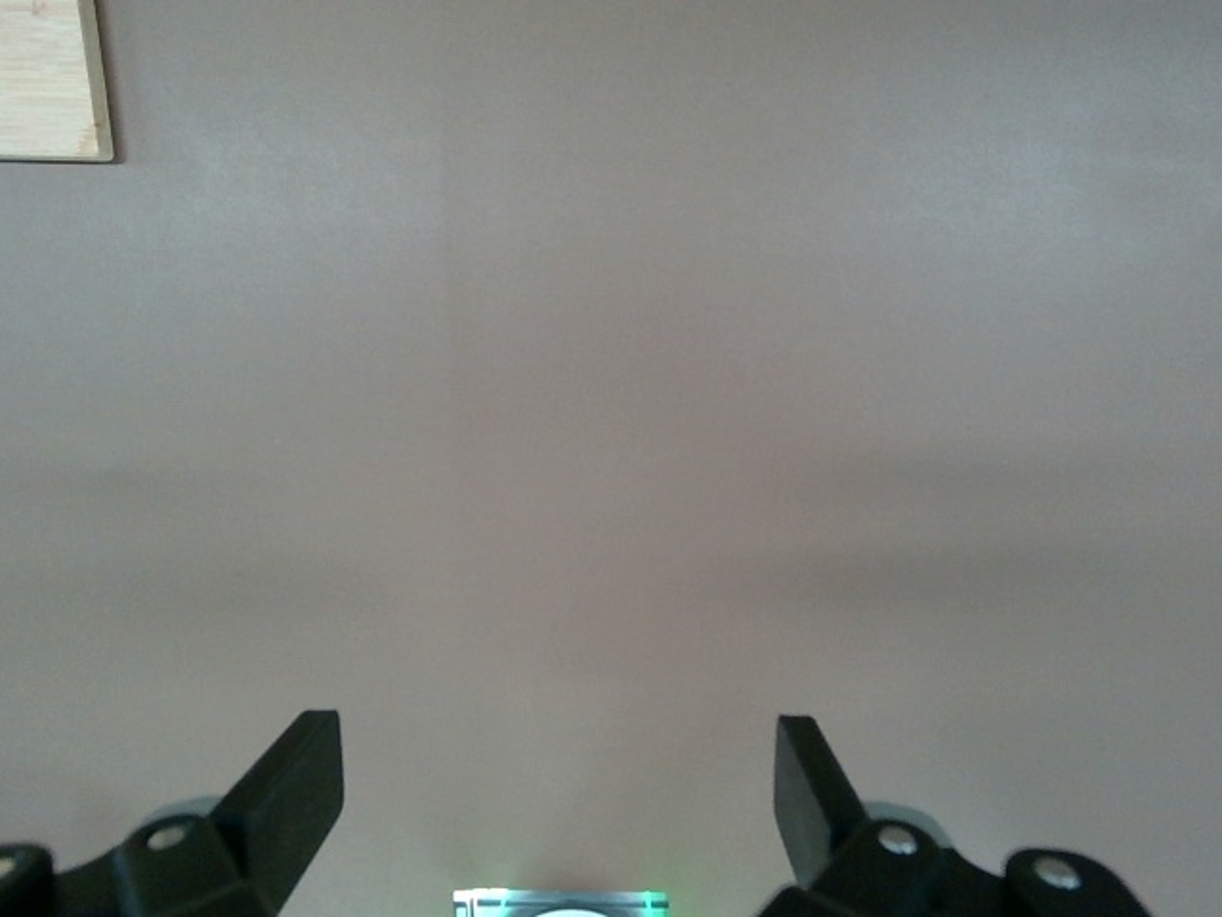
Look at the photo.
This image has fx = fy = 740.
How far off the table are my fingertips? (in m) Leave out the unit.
0.416
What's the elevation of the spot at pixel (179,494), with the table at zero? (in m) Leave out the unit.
0.000
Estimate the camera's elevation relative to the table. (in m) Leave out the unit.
0.562
